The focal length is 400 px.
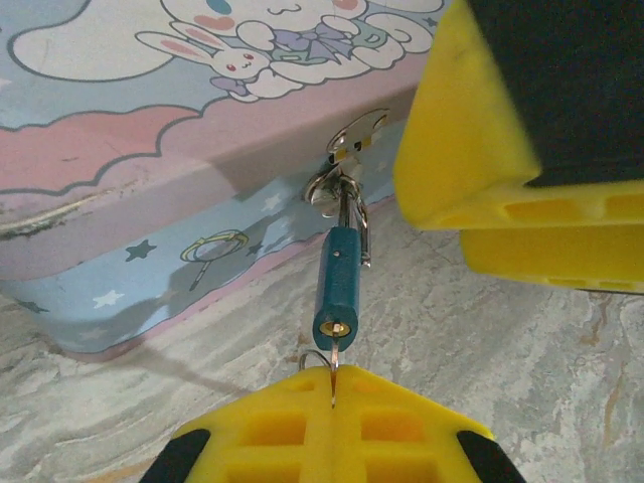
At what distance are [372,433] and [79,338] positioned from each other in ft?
0.262

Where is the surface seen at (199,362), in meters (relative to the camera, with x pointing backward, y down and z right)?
(-0.124, 0.038, -0.040)

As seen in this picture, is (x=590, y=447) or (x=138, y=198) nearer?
(x=138, y=198)

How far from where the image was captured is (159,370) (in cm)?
12.0

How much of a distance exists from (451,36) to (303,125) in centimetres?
3.9

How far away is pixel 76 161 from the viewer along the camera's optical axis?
0.072 meters

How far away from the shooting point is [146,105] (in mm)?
83

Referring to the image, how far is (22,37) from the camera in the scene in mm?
86

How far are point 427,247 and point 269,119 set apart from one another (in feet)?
0.348

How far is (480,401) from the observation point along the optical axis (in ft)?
0.463

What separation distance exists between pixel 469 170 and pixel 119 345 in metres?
0.108

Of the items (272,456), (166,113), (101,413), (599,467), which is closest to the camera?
(272,456)

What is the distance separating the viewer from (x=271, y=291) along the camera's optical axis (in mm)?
143

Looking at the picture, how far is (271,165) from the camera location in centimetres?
9.4

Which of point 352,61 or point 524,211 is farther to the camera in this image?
point 352,61

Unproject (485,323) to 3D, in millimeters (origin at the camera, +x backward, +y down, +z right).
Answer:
(-160, 33, 64)

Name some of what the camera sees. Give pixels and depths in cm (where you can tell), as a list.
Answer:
- keyhole [335, 329]: 9.5 cm
- key [333, 354]
- tin [151, 151]: 7.7 cm

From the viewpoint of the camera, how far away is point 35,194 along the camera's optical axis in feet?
0.216
